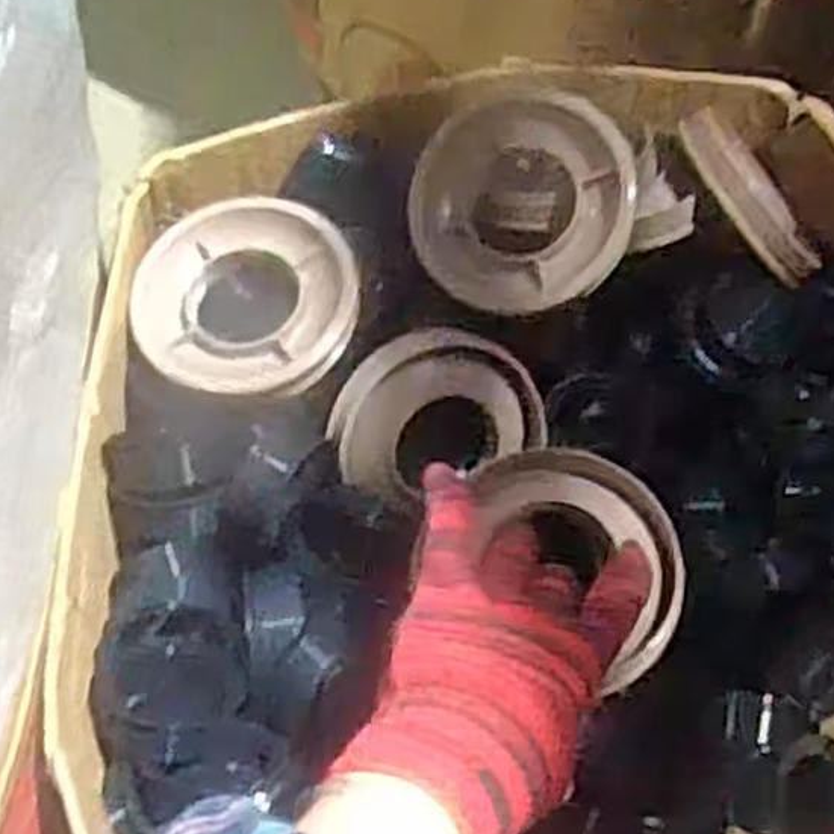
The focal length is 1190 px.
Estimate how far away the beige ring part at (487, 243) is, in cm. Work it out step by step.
Edges: (406, 202), (636, 202)
True size ~ 12.7 cm
Size in pixels = 636 - 406 = 230 px
Distance = focal length * true size / size in pixels = 1190 * 12.7 / 230 = 65.7 cm
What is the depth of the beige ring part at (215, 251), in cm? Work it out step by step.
Edges: (129, 295), (360, 295)
True size ~ 13.1 cm
Size in pixels = 360 - 129 = 231 px
Distance = focal length * true size / size in pixels = 1190 * 13.1 / 231 = 67.5 cm
